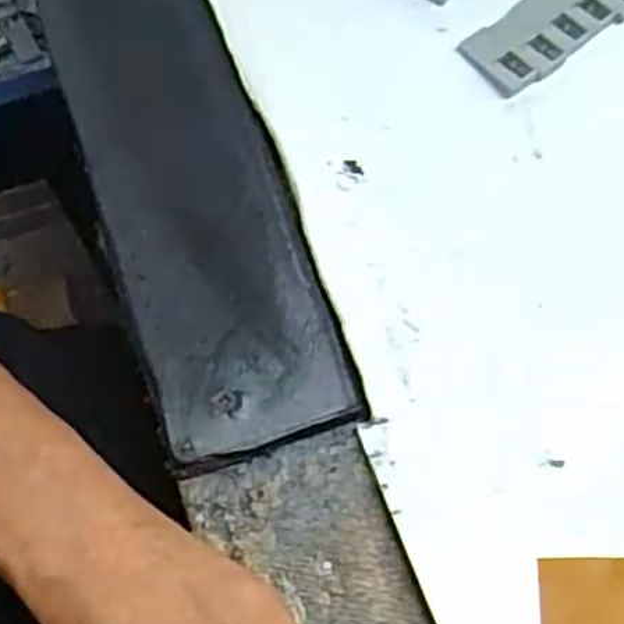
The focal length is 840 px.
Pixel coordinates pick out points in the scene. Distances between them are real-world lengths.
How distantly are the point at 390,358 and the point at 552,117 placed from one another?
10.4cm

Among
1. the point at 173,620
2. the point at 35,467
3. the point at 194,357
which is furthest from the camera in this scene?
the point at 194,357

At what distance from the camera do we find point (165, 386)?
249 millimetres

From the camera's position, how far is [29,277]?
1.687 ft

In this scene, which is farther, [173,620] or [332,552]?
[332,552]

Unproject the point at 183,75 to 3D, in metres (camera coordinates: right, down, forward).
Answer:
(-0.043, -0.079, 0.291)

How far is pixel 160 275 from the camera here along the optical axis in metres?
0.263

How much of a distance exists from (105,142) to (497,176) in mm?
131

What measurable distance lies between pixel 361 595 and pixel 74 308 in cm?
33.9

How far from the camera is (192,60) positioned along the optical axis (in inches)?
11.56

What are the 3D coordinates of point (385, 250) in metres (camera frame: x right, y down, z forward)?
(0.024, -0.020, 0.279)

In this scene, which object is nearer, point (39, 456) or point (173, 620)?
point (173, 620)

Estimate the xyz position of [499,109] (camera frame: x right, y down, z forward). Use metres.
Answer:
(0.065, -0.070, 0.300)

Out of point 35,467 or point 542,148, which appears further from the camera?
point 542,148

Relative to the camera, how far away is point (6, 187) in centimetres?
48.0

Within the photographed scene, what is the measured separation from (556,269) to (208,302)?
0.366ft

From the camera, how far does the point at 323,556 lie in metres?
0.242

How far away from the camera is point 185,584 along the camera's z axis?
21.3 cm

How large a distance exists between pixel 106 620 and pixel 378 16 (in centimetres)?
22.9

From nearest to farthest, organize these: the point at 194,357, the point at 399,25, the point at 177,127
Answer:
the point at 194,357, the point at 177,127, the point at 399,25

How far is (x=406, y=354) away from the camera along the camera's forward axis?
265mm

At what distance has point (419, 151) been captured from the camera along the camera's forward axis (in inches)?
11.50
